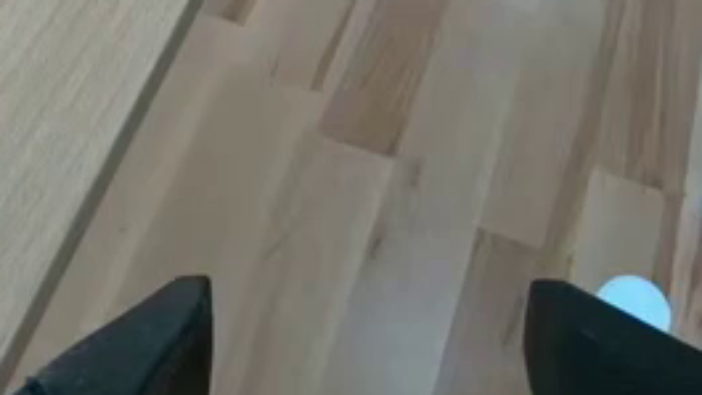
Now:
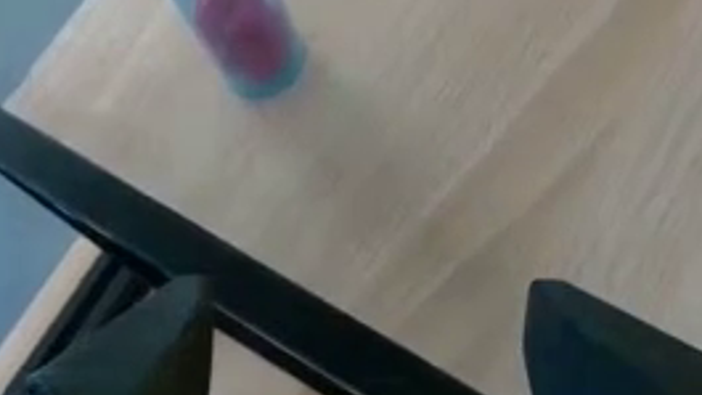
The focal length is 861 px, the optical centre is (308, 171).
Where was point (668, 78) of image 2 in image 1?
out of view
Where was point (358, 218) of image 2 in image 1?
out of view
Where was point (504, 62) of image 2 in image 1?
out of view
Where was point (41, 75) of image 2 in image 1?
out of view
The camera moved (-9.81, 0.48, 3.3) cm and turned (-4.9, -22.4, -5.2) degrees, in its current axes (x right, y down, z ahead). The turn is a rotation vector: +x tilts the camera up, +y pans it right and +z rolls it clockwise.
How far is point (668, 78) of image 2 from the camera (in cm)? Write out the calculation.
In image 1: out of view, so can't triangulate
Estimated depth ≈ 19.9 cm
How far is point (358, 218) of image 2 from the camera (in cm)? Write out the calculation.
In image 1: out of view, so can't triangulate
Estimated depth ≈ 20.3 cm
